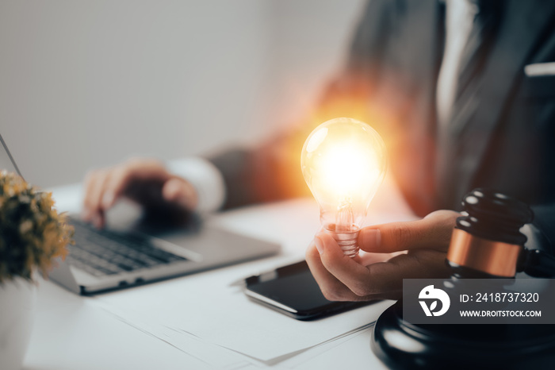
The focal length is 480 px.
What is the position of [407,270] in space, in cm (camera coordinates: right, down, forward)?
(11, 7, 42)

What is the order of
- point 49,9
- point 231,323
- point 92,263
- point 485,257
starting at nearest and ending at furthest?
1. point 485,257
2. point 231,323
3. point 92,263
4. point 49,9

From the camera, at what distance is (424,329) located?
358mm

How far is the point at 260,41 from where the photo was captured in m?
2.25

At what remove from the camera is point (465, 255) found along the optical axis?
0.36m

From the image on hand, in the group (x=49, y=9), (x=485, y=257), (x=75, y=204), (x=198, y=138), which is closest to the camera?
(x=485, y=257)

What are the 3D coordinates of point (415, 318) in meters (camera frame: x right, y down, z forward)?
(0.11, 0.10, 0.38)

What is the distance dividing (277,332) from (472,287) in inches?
6.7

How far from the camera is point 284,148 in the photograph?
118 centimetres

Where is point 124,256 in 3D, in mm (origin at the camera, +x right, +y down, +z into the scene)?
(-202, 94, 637)

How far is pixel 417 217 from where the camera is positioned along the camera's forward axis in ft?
2.82

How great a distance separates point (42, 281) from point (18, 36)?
1.15 m

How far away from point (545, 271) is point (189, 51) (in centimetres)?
187

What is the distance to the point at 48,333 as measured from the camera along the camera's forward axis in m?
0.44

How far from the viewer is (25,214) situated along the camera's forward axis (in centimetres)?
32

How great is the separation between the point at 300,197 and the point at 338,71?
64 centimetres

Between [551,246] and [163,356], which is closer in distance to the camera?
[163,356]

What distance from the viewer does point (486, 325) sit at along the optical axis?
0.36 m

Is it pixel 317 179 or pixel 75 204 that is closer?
pixel 317 179

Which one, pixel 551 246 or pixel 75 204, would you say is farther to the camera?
pixel 75 204

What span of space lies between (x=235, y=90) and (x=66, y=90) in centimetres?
79

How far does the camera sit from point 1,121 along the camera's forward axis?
0.49 m

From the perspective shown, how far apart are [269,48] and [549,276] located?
2009 millimetres
